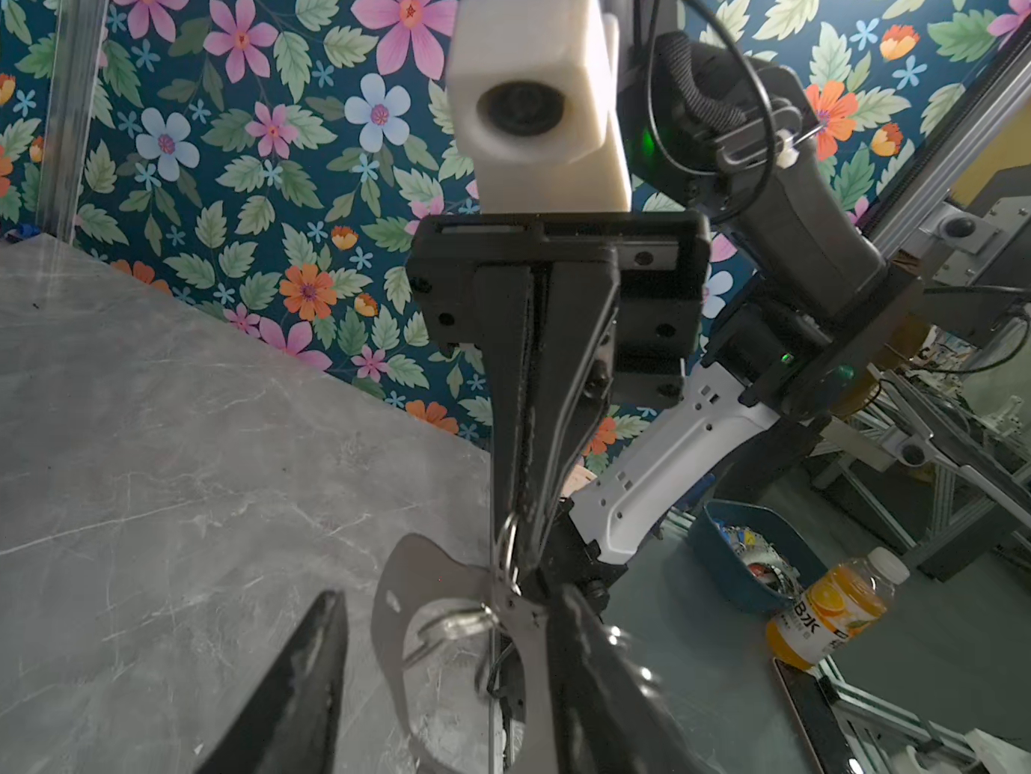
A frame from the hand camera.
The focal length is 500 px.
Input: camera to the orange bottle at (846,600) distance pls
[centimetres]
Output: 65.3 centimetres
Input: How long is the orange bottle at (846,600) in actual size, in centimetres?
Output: 20.2 centimetres
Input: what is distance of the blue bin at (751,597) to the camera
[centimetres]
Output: 73.1 centimetres
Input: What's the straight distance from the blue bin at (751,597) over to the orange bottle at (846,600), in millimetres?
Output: 116 millimetres
